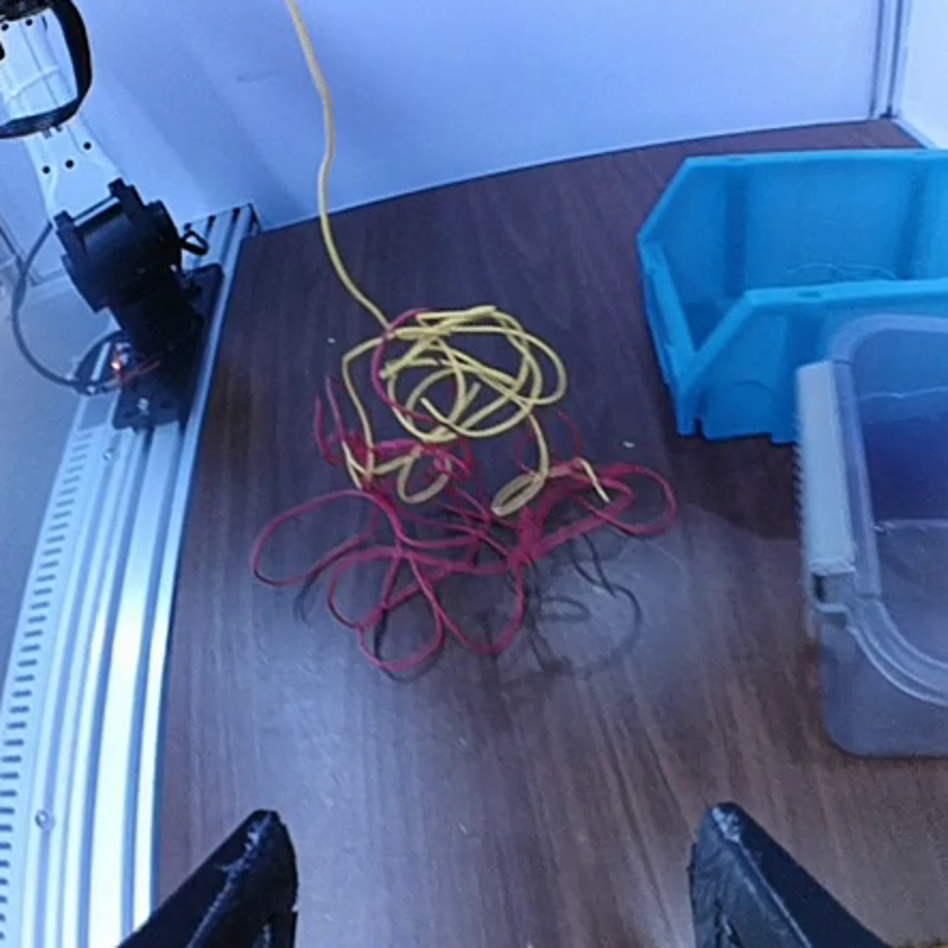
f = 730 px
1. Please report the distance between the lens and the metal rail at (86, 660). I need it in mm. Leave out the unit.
390
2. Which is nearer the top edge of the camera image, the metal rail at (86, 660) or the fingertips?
the metal rail at (86, 660)
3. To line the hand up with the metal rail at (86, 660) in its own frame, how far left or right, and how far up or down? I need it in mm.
left 247; down 182
